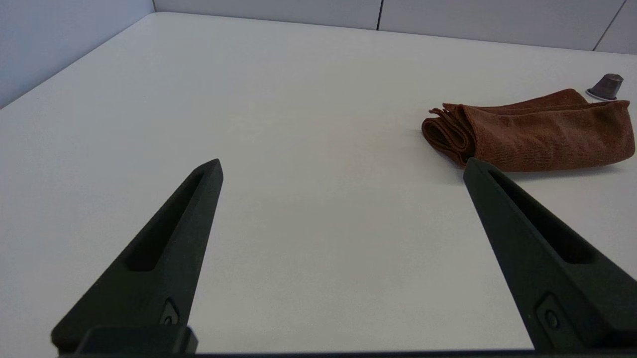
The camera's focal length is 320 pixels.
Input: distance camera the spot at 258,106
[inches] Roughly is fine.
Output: Approximately 14in.
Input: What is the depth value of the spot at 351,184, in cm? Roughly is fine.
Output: Approximately 27cm.
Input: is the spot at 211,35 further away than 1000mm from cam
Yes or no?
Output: No.
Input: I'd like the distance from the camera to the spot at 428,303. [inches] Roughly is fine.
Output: Approximately 8in.
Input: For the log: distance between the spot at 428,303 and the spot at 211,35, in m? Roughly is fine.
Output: Approximately 0.52m.
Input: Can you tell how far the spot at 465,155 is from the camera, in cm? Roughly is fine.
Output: Approximately 28cm.
